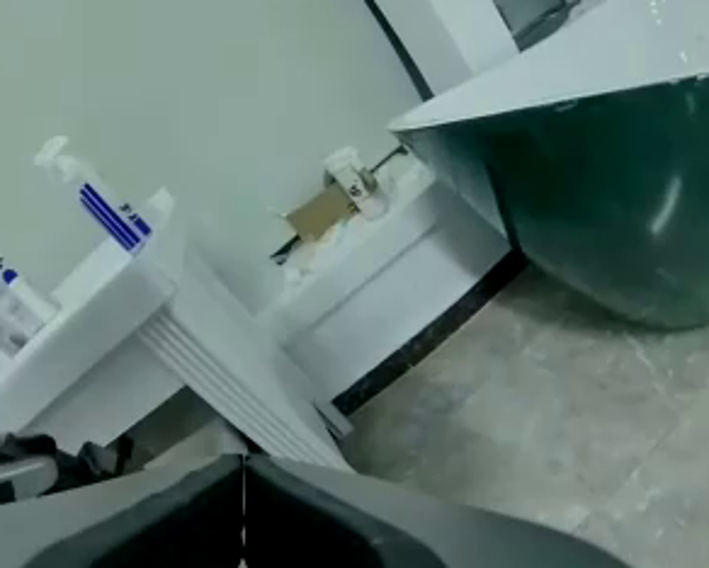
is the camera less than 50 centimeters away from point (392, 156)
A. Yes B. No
B.
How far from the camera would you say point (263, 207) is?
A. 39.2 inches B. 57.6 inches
A.
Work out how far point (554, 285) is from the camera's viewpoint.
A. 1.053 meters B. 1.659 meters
A.
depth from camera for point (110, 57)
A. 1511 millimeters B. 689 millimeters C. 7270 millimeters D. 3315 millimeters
B.
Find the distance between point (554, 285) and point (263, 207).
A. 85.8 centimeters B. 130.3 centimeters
A.
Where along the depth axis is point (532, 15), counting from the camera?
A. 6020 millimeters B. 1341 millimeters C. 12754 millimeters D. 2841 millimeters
B.
